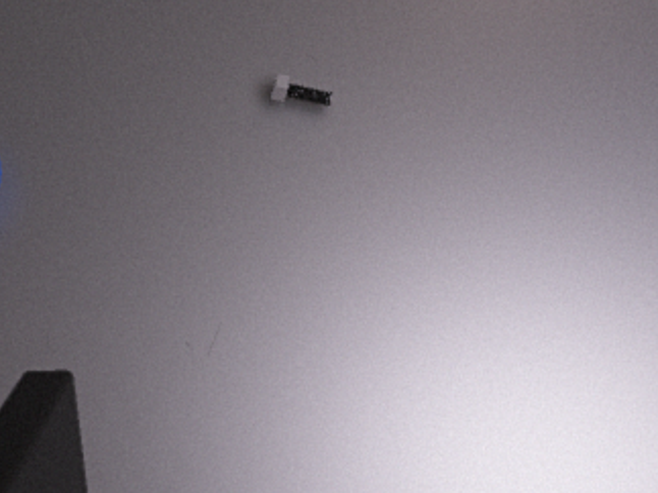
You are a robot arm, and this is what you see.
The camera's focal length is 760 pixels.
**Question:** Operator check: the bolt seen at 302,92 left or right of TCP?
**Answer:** left

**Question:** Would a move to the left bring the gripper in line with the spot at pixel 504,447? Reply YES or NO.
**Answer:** NO

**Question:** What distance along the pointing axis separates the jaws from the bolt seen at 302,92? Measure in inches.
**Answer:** about 10.6 inches

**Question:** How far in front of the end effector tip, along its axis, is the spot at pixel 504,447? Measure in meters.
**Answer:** about 0.183 meters

